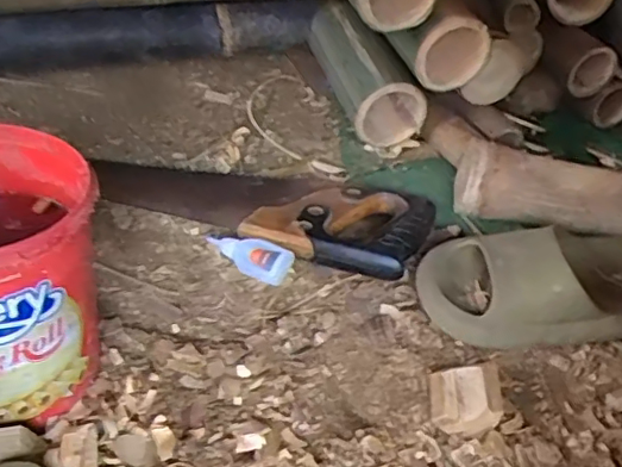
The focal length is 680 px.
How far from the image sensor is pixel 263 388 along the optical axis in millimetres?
474

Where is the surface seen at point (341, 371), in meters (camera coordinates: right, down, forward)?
(0.023, 0.101, 0.496)

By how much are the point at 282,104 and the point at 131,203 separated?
0.854ft

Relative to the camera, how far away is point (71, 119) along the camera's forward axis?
708 millimetres

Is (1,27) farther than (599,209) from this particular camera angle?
Yes

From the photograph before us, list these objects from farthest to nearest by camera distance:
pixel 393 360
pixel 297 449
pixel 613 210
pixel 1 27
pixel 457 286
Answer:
pixel 1 27, pixel 613 210, pixel 457 286, pixel 393 360, pixel 297 449

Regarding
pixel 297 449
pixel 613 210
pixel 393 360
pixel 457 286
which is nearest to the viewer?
pixel 297 449

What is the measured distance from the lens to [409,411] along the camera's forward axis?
0.478m

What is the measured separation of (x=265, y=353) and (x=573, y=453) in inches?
8.78

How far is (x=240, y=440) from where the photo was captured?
0.433 m

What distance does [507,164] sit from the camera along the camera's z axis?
1.999ft

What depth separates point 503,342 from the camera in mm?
528

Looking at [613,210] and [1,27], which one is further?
[1,27]

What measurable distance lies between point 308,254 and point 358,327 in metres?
0.077

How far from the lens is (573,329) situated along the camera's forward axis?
0.531 meters

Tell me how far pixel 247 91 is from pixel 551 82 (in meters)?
0.358

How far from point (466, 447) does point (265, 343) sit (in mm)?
159

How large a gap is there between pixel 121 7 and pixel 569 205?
487 millimetres

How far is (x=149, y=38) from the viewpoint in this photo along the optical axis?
743mm

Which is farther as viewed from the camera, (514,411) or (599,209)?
(599,209)

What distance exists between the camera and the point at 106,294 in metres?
0.534

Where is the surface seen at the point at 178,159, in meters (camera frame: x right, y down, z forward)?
(-0.134, -0.076, 0.683)

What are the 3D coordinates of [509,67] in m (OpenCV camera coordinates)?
(0.211, -0.177, 0.737)
